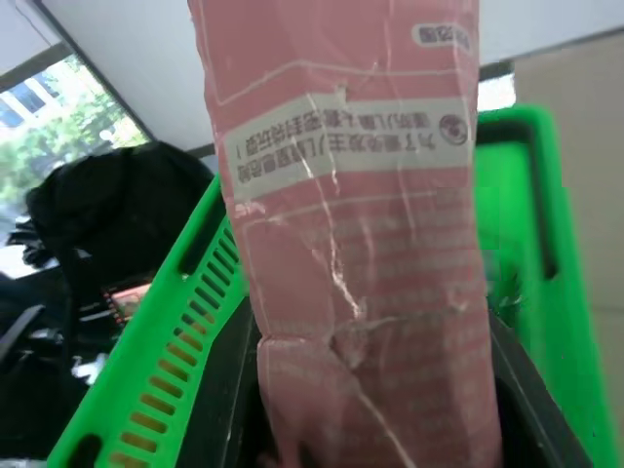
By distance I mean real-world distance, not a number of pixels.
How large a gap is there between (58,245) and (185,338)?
0.662 metres

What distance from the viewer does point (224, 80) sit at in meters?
0.063

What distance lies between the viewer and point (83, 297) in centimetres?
83.3

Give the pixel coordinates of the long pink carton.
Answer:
(351, 243)

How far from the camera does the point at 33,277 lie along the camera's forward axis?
87.1cm

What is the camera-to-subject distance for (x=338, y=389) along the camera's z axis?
0.056 m

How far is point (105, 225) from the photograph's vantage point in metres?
0.809

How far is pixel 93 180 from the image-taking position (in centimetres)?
79.3

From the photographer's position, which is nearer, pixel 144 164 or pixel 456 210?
pixel 456 210

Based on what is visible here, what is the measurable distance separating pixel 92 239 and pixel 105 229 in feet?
0.123

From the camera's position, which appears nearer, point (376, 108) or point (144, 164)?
point (376, 108)

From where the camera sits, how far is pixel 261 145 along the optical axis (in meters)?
0.062

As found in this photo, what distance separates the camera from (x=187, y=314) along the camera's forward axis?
32.5cm

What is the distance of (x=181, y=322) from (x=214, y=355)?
0.897 feet

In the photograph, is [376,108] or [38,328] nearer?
[376,108]

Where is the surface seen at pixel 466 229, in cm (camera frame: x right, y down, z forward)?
(2.5, -0.1, 6.3)

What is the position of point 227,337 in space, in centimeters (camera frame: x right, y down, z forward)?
(-1.5, 1.9, 6.9)

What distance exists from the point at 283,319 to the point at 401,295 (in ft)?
0.061
